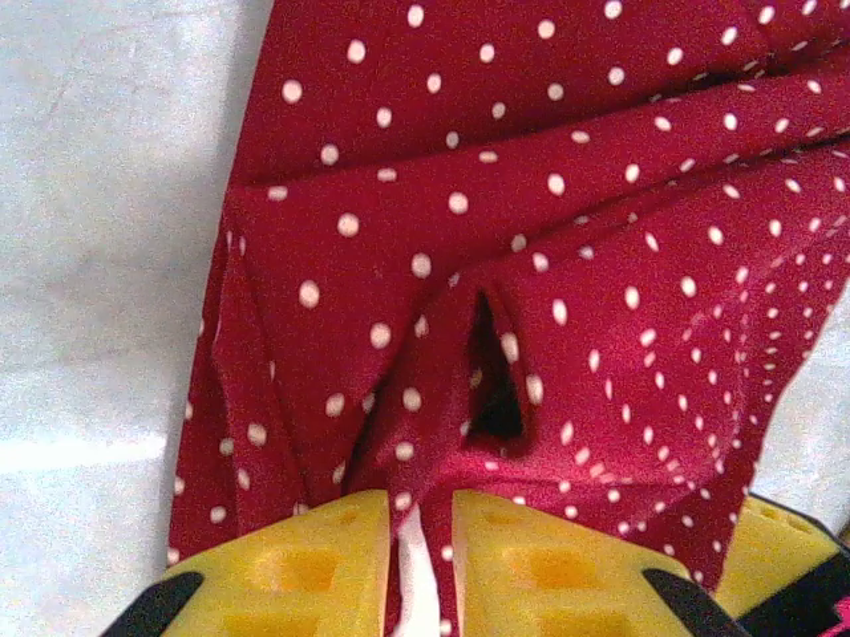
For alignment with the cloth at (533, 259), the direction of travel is right.
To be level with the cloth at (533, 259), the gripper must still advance 1.5 cm.
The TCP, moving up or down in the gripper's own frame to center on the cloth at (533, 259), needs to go 4.3 cm up.
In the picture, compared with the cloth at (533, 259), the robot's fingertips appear lower.
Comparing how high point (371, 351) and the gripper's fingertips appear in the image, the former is higher.
